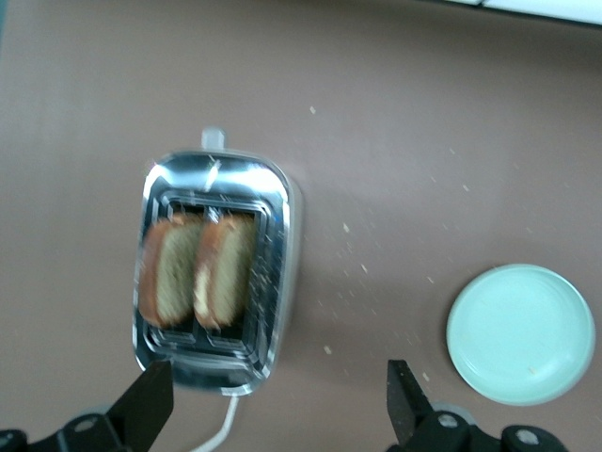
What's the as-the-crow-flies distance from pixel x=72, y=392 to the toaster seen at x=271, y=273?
45.3 centimetres.
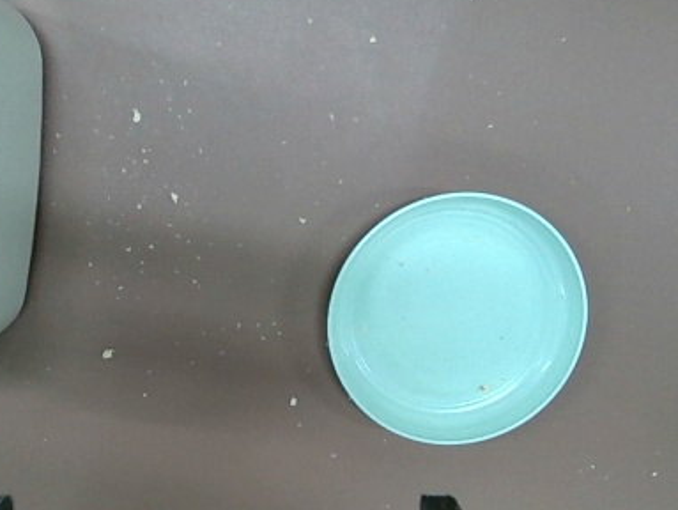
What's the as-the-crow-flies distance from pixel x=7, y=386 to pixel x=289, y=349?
22.4 centimetres.
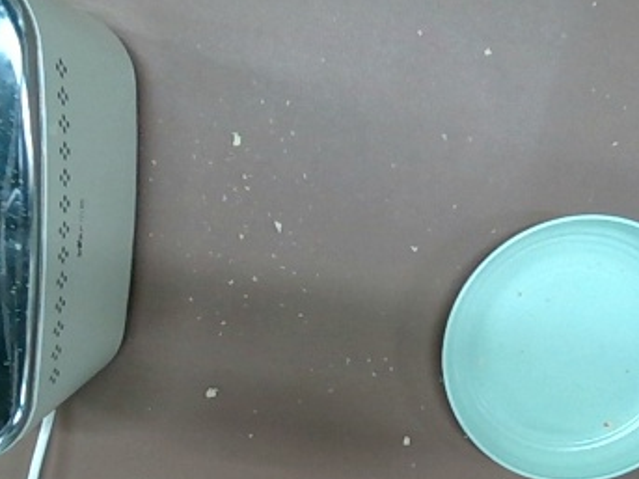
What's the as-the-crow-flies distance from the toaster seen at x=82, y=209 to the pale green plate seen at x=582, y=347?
35.4 centimetres.
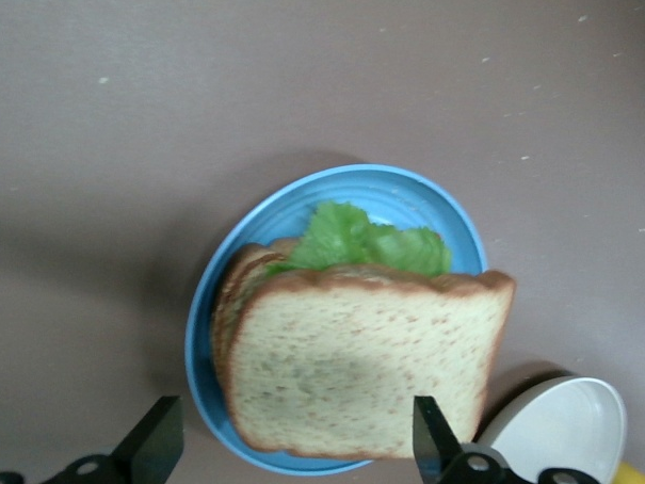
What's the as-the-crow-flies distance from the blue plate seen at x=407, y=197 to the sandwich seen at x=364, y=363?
10.7 centimetres.
